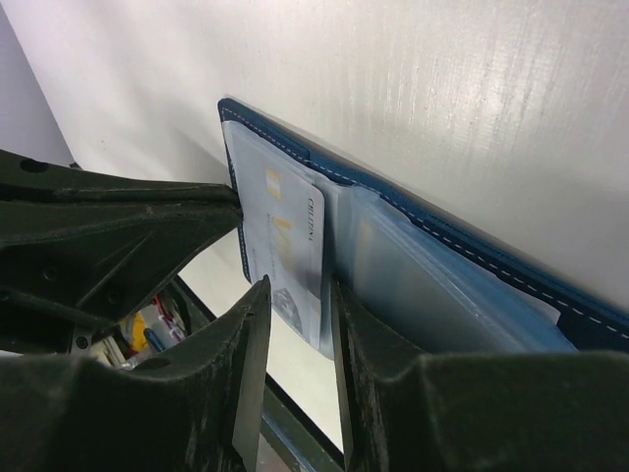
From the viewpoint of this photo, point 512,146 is 7.9 centimeters away.
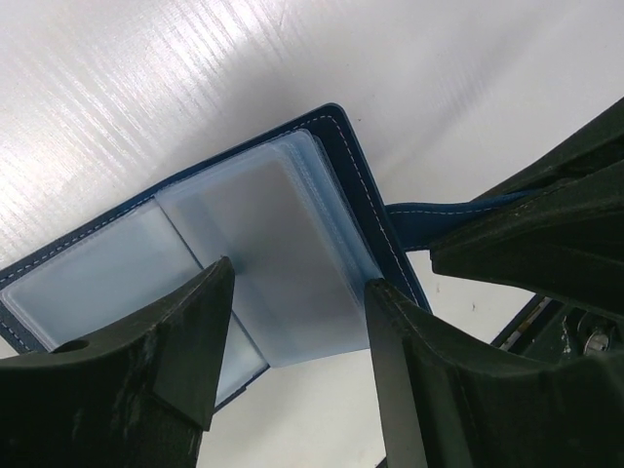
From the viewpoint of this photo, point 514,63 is 22.2 centimeters away.
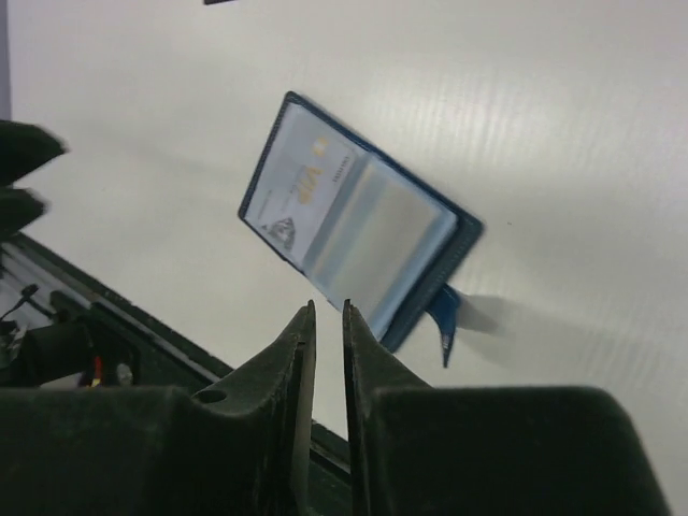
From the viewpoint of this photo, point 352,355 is 9.8 centimeters away.
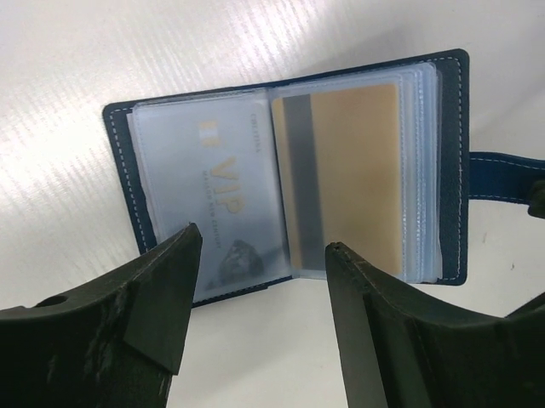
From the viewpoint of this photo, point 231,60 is 15.2 centimeters away.
